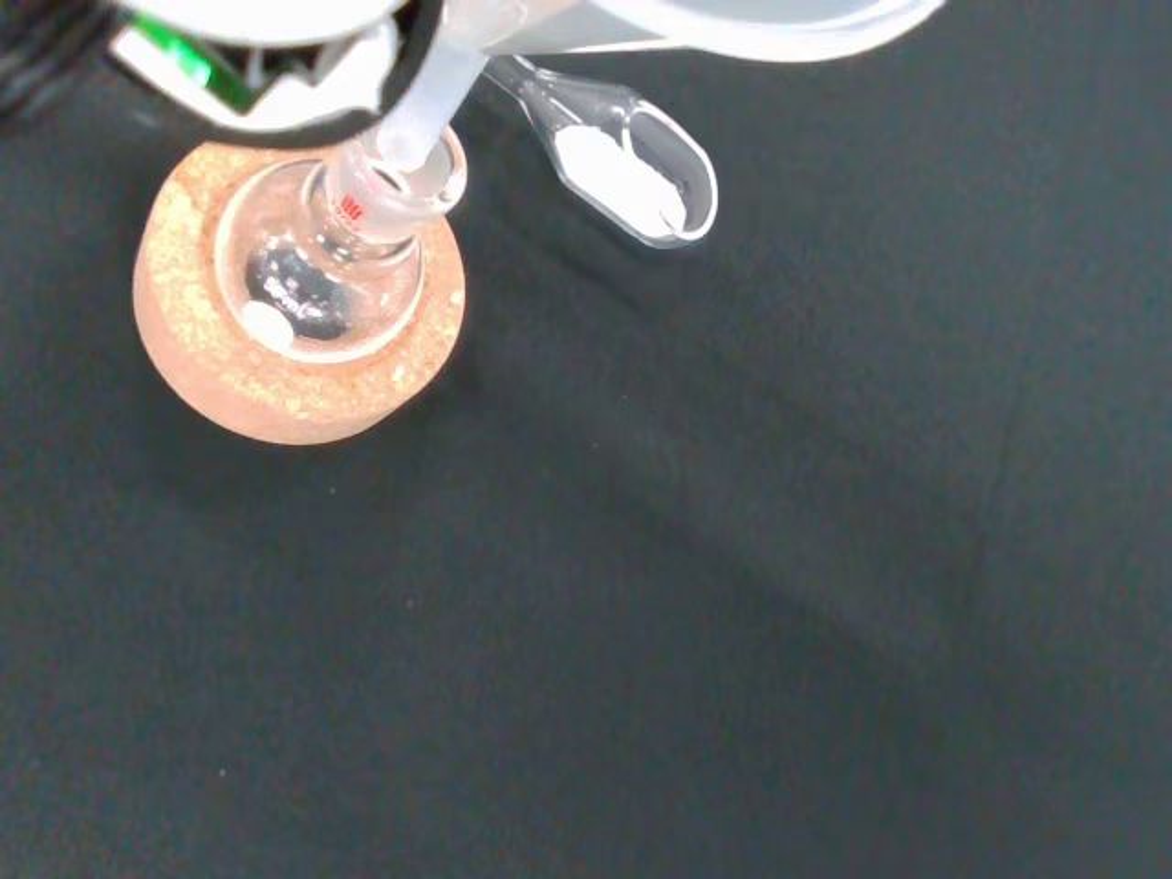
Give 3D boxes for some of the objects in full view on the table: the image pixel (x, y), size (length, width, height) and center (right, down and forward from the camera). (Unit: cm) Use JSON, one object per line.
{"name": "glass weighing funnel", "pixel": [612, 147], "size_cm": [8.3, 3.2, 1.8], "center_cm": [0.6, -9.2, 35.2]}

